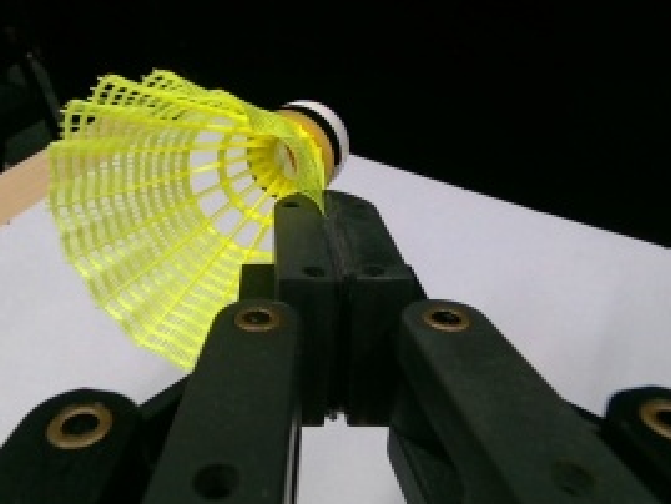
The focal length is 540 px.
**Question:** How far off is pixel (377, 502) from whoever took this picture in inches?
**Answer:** Measured from the camera, pixel (377, 502) is 9.1 in away.

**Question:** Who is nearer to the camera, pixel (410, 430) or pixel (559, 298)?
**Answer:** When pixel (410, 430) and pixel (559, 298) are compared by distance to the camera, the closer is pixel (410, 430).

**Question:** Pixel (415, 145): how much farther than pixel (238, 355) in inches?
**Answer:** Taking pixel (238, 355) as the reference, pixel (415, 145) is farther away by 39.3 in.

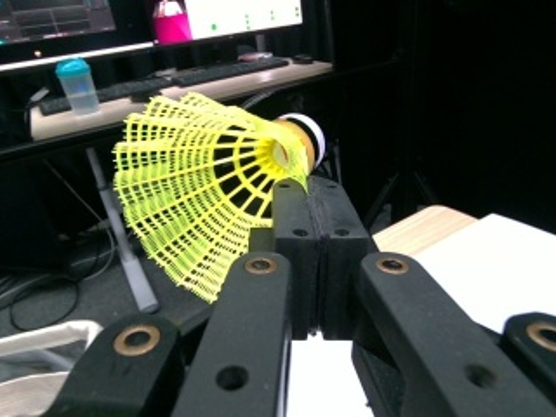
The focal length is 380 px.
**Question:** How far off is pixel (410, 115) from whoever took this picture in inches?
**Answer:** Measured from the camera, pixel (410, 115) is 52.8 in away.

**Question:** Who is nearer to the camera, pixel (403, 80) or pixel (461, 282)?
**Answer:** When pixel (403, 80) and pixel (461, 282) are compared by distance to the camera, the closer is pixel (461, 282).

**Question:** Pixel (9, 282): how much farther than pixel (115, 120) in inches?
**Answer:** Taking pixel (115, 120) as the reference, pixel (9, 282) is farther away by 24.3 in.

